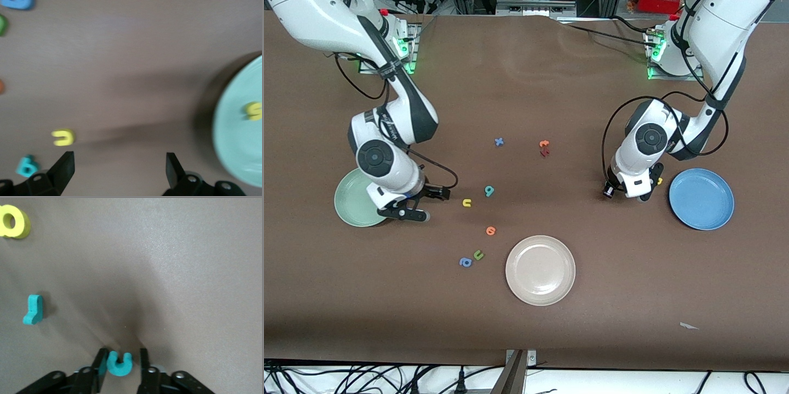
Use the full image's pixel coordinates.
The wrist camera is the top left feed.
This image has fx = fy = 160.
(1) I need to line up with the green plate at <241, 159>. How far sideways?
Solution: 6.8 inches right to line up with the green plate at <241, 159>.
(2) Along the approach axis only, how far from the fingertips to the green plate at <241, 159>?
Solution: That'd be 2.5 inches.
